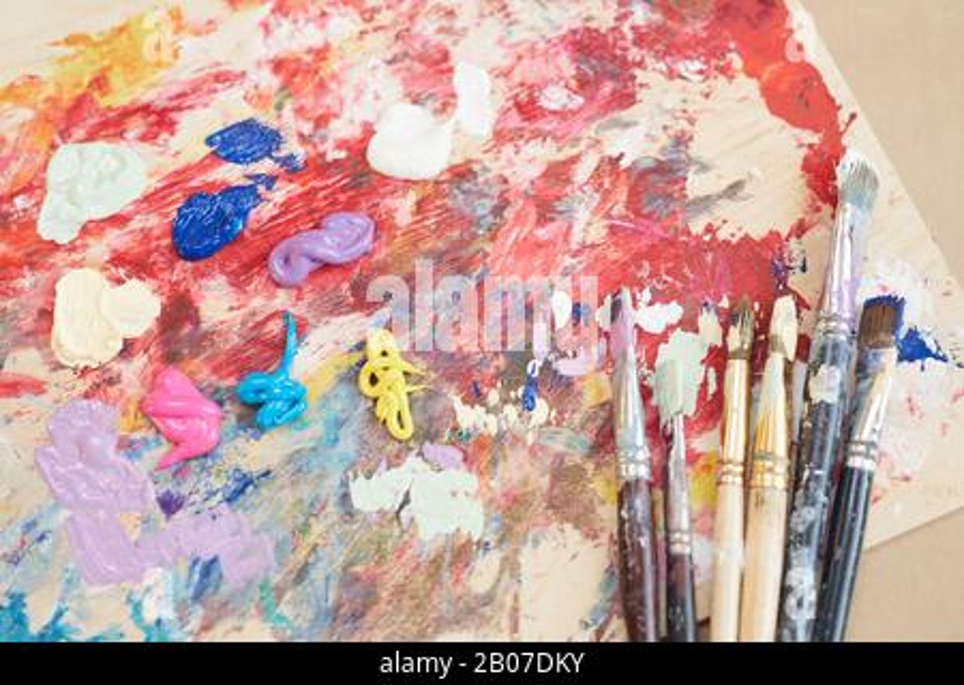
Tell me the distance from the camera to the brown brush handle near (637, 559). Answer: Around 72.0 centimeters.
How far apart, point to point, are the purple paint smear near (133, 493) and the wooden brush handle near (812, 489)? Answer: Best guess: 27.5 centimeters.
